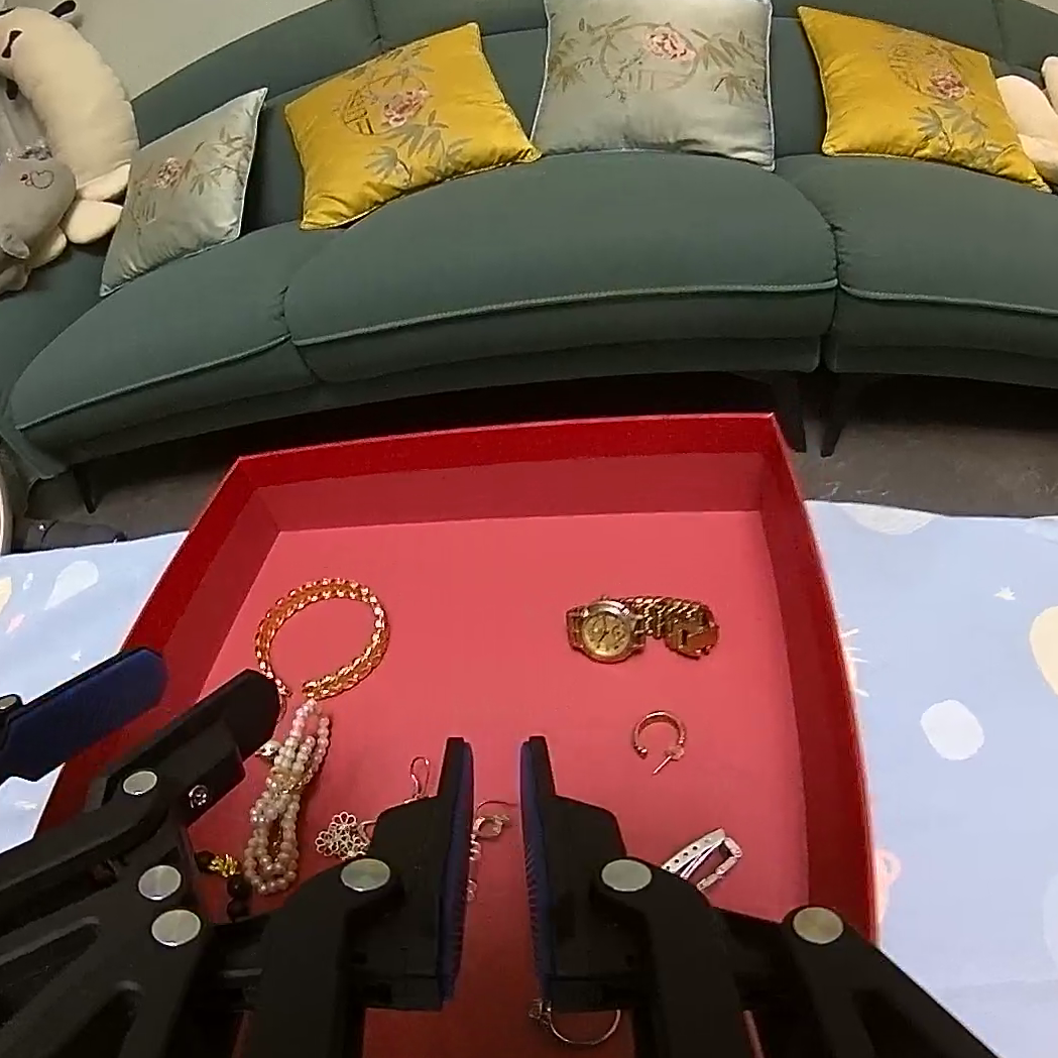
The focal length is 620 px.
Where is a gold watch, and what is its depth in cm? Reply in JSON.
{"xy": [607, 627], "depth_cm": 21.1}
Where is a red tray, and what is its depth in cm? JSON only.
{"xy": [479, 533], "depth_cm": 27.1}
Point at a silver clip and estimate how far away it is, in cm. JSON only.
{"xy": [714, 842], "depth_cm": 15.3}
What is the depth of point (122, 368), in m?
0.82
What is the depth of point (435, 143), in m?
0.83
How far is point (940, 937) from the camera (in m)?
0.12
